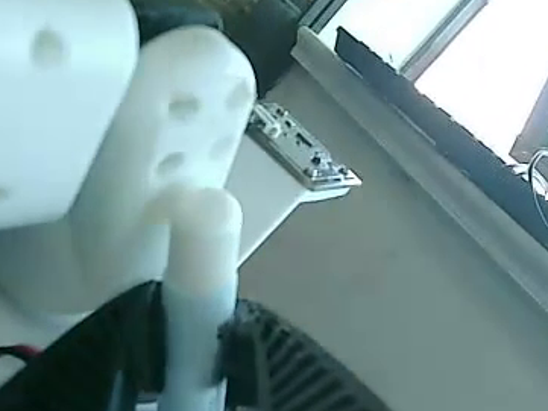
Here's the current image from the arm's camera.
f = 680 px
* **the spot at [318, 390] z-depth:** 10.1 cm.
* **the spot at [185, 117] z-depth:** 10.0 cm.
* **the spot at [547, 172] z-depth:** 94.1 cm.
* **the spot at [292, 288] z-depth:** 62.1 cm.
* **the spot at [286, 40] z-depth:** 70.3 cm.
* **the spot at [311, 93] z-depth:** 67.6 cm.
